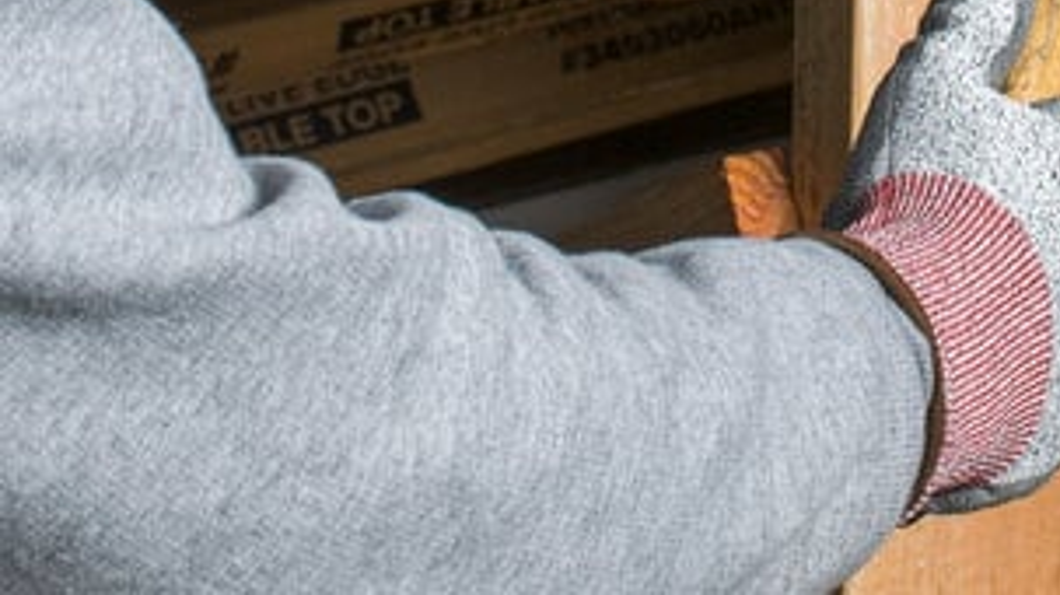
What distance is the cut resistant glove at (998, 232) from the camera at?
(A) 2.6 feet
(B) 5.8 feet
(B)
Tell me the distance from the viewpoint to the cardboard box at (467, 19).
(A) 1.2 feet
(B) 4.7 feet
(C) 9.4 feet
(D) 2.4 feet
(C)
How long is the red and white knit glove cuff at (967, 316) in reality?
(A) 0.2 feet
(B) 0.3 feet
(B)
camera to the red and white knit glove cuff at (967, 316) distance pls
(A) 1.3 feet
(B) 5.7 feet
(C) 2.8 feet
(D) 12.0 feet
(B)
